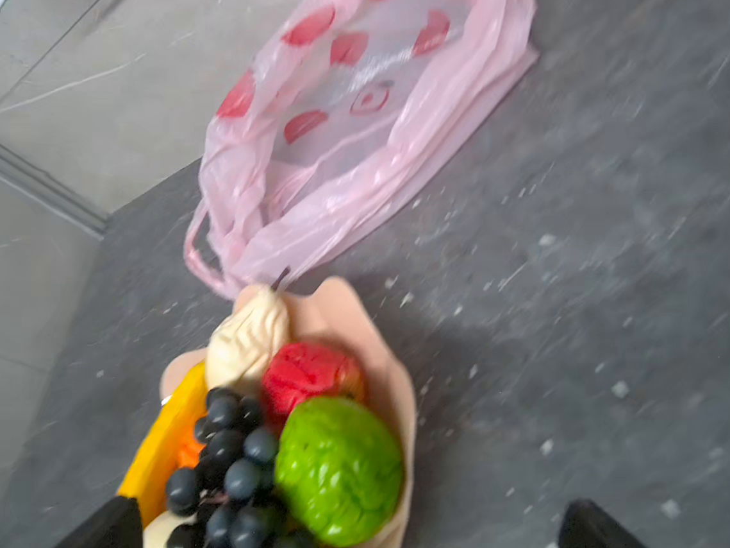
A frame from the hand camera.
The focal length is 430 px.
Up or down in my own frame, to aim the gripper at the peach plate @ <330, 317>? The gripper should go down.
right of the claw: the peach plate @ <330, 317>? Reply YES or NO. NO.
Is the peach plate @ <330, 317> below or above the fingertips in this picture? In the picture, the peach plate @ <330, 317> is above the fingertips.
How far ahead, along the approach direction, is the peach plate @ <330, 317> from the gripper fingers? Roughly 7.8 inches ahead of the tips.
